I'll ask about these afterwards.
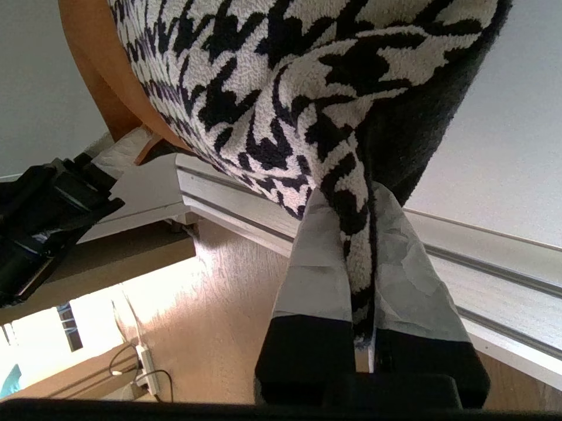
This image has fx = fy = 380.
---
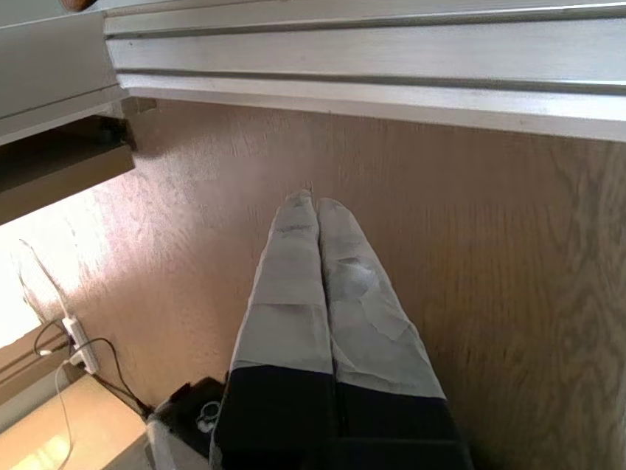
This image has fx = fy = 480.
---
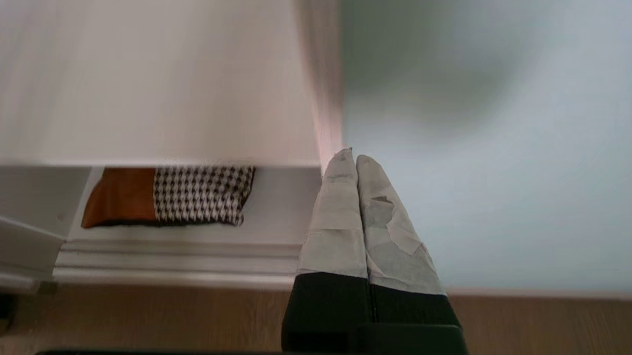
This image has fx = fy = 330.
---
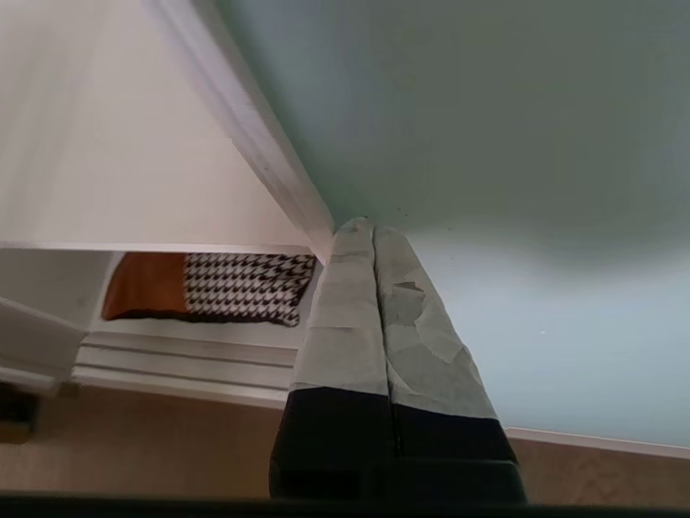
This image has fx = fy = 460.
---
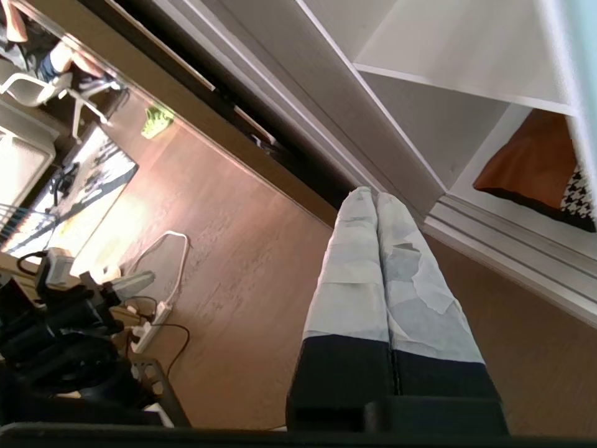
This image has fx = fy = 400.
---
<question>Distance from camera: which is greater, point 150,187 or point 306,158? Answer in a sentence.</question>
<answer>It's point 150,187.</answer>
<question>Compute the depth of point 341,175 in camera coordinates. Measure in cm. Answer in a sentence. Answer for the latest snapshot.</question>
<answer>It's roughly 93.8 cm from the lens.</answer>
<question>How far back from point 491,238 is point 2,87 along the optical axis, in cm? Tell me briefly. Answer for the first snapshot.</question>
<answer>Just about 21.4 cm.</answer>
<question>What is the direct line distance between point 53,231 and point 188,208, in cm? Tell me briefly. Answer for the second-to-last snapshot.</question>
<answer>Approximately 15.6 cm.</answer>
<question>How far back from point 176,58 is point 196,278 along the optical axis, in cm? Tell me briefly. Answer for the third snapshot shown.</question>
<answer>Around 33.4 cm deeper.</answer>
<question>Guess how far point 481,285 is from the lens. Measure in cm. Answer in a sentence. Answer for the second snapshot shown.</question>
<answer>Its depth is about 48.8 cm.</answer>
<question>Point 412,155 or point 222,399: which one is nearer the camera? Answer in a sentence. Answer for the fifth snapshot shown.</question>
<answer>Point 412,155 is closer.</answer>
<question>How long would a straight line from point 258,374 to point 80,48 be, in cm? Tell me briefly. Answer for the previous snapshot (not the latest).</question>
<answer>~58.3 cm</answer>
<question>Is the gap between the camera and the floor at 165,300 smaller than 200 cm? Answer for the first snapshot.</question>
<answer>Yes.</answer>
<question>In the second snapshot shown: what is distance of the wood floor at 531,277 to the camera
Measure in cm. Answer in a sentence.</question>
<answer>I'd estimate 45.2 cm.</answer>
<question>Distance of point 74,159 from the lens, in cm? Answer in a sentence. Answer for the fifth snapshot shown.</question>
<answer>The camera is 362.1 cm from point 74,159.</answer>
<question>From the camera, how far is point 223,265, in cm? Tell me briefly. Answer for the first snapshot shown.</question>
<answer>About 74.6 cm from the camera.</answer>
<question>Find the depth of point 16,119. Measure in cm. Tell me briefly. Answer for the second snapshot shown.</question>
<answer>Roughly 51.2 cm from the viewpoint.</answer>
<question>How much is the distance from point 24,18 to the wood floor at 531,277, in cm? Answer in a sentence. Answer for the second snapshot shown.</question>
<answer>It's about 57.3 cm.</answer>
